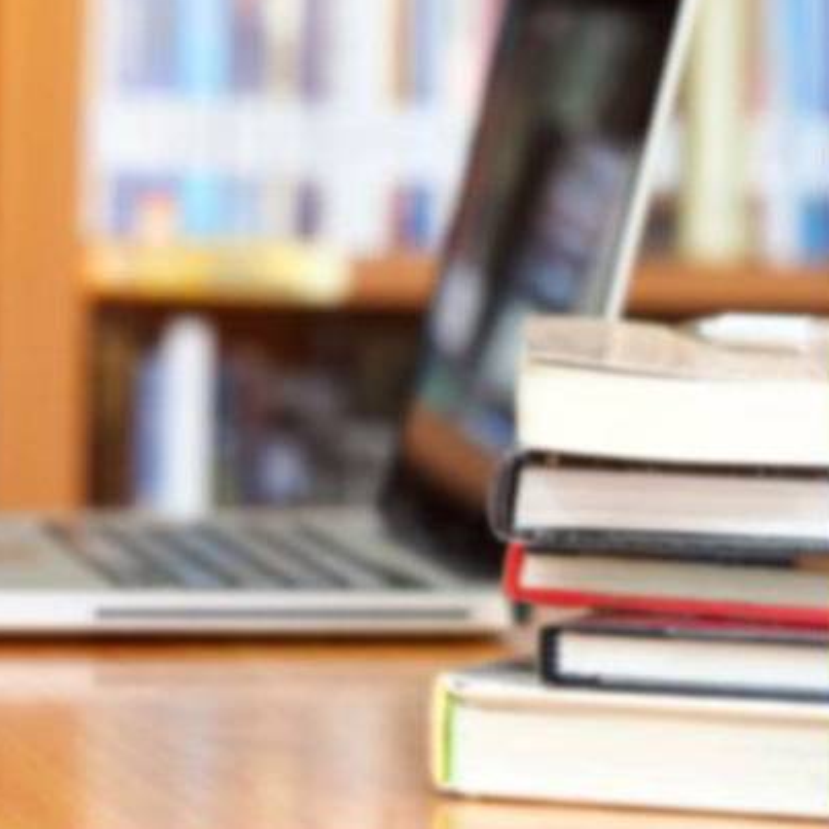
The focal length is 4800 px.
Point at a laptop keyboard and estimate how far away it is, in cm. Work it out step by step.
Location: (235, 556)
Endpoints: (70, 544), (424, 581)
Size in pixels = sqrt((424 - 70)^2 + (581 - 544)^2) = 356 px
Real size: about 12.5 cm
Distance = focal length * real size / size in pixels = 4800 * 12.5 / 356 = 168.5 cm
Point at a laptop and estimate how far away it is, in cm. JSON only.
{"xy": [451, 416], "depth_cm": 177.2}
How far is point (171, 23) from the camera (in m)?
2.425
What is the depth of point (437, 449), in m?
1.783
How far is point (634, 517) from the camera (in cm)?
131.1
